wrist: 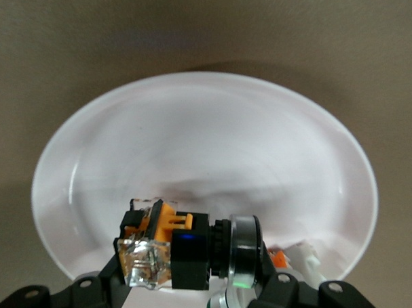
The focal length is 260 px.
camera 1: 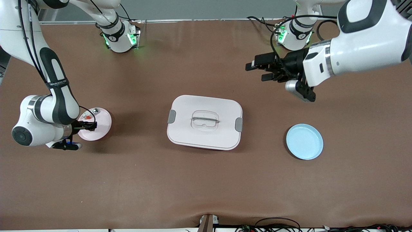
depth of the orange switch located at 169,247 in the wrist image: 11.9 cm
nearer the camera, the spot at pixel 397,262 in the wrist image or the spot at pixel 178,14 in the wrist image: The spot at pixel 178,14 in the wrist image
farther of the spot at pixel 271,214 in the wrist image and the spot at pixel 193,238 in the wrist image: The spot at pixel 271,214 in the wrist image
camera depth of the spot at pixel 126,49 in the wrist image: 11.8 cm
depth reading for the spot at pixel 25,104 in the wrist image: 13.0 cm
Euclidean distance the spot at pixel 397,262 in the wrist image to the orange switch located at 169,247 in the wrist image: 17.2 cm
